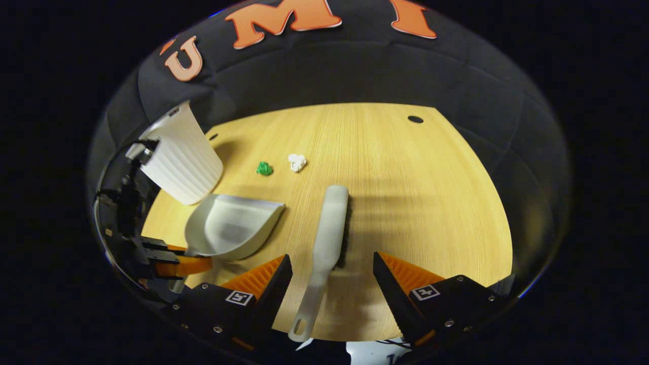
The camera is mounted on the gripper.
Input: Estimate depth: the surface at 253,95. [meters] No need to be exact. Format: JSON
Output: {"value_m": 0.51}
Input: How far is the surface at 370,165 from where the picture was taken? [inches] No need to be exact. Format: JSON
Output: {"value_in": 13}
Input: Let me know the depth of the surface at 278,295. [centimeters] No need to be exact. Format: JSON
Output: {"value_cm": 9}
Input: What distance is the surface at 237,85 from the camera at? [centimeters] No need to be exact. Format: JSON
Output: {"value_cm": 45}
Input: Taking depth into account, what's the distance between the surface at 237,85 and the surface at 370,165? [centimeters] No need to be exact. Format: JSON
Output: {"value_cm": 61}
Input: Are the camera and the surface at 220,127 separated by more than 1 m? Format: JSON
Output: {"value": false}
